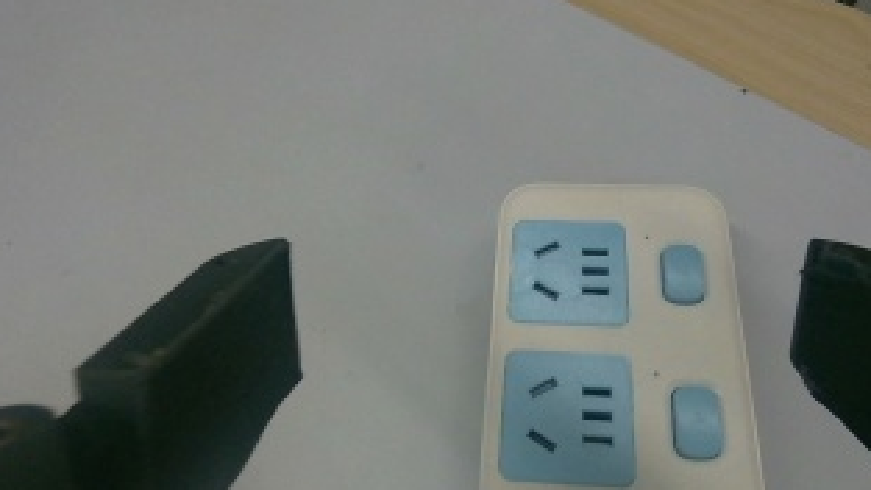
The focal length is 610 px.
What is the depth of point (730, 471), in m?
0.147
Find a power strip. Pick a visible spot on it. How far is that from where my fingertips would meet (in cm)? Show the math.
Where the fingertips would meet: at (539, 268), depth ≈ 11.2 cm
Power strip: at (621, 471), depth ≈ 14.9 cm
Ahead = object depth - fingertip depth = 14.9 - 11.2 = 3.7 cm
Right of the fingertips ≈ 2.3 cm
Down from the fingertips ≈ 5.2 cm
Distance = √(ahead² + right² + down²) = √(3.7² + 2.3² + 5.2²) = 6.8 cm
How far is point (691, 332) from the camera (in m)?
0.165
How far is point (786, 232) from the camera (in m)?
0.212
